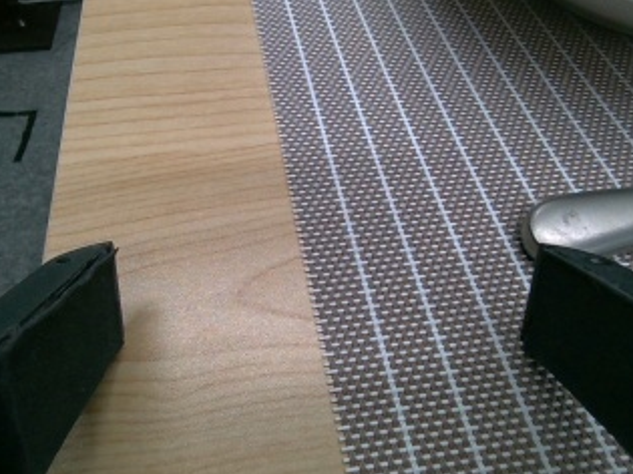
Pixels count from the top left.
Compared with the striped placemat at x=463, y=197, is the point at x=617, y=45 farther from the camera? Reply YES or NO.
YES
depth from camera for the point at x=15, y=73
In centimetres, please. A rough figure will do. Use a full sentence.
Measured from the camera, the point at x=15, y=73 is 108 cm away.
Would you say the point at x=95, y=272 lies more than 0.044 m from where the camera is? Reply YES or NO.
YES
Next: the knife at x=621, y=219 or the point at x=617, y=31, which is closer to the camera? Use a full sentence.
Between the knife at x=621, y=219 and the point at x=617, y=31, the one more in the foreground is the knife at x=621, y=219.
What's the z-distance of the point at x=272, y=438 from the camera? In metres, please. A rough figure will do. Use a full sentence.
From where the picture was taken, the point at x=272, y=438 is about 0.09 m away.
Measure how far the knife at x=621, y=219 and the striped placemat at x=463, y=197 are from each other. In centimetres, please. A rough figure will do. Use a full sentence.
The estimated distance from the striped placemat at x=463, y=197 to the knife at x=621, y=219 is 4 cm.
